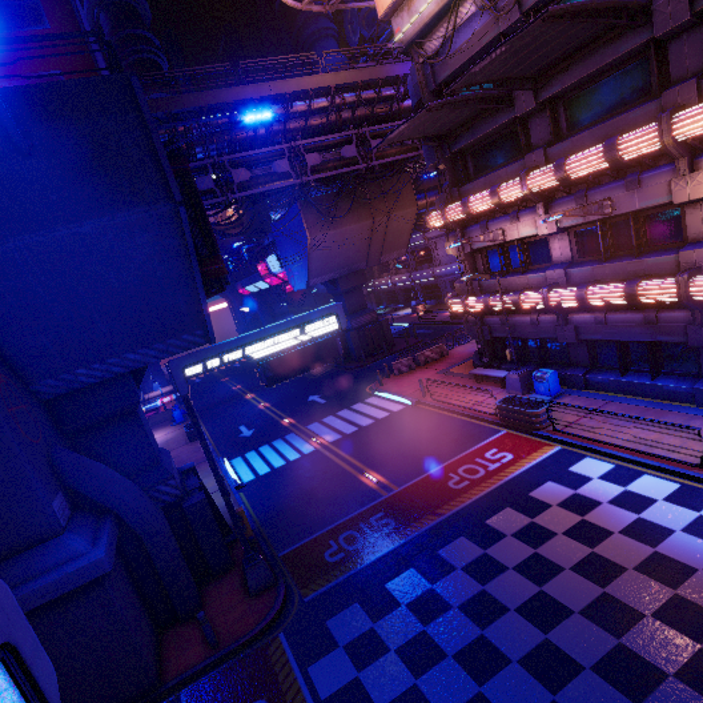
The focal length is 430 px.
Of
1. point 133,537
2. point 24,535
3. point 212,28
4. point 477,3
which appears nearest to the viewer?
point 24,535

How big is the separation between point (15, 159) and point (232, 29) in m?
75.1

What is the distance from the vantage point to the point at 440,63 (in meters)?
20.3

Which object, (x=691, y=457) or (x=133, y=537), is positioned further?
(x=691, y=457)

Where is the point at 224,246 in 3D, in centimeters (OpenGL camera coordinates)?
(-1811, 1455, -6012)

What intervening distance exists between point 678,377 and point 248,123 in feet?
81.8

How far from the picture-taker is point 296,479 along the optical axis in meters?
19.0

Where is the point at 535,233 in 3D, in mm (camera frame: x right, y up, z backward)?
(7773, 4930, -18896)

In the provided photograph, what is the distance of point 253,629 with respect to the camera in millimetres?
10776

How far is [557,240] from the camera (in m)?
18.6

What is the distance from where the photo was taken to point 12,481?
8.63 metres

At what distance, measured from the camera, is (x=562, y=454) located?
598 inches

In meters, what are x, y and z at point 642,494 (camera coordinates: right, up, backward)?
(8.11, -4.06, -12.19)

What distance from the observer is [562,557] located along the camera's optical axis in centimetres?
1075

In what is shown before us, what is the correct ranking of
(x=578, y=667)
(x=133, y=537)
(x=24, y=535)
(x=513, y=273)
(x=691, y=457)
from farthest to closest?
(x=513, y=273)
(x=691, y=457)
(x=133, y=537)
(x=24, y=535)
(x=578, y=667)

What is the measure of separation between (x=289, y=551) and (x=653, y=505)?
35.3 feet

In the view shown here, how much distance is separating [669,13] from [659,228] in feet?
19.8

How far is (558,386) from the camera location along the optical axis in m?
19.4

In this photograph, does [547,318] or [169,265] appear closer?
[169,265]

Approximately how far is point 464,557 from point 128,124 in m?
13.4

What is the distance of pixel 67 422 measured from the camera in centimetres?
1178

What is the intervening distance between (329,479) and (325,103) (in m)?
23.0
